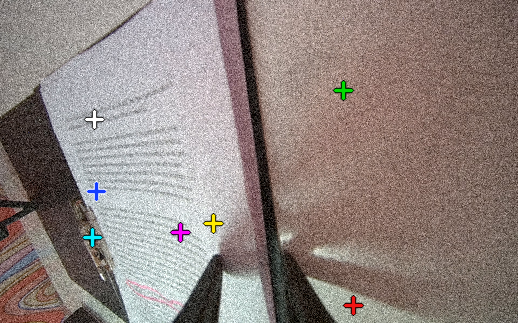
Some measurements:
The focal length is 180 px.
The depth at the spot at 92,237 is 0.210 meters.
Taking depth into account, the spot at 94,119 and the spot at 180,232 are 0.102 meters apart.
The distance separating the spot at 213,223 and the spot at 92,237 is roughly 0.199 meters.
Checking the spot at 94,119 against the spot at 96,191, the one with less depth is the spot at 94,119.
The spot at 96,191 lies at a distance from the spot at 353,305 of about 0.218 meters.
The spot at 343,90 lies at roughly 0.062 meters from the camera.
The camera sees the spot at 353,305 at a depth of 0.085 meters.
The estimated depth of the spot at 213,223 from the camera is 0.105 meters.
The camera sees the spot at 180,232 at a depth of 0.120 meters.
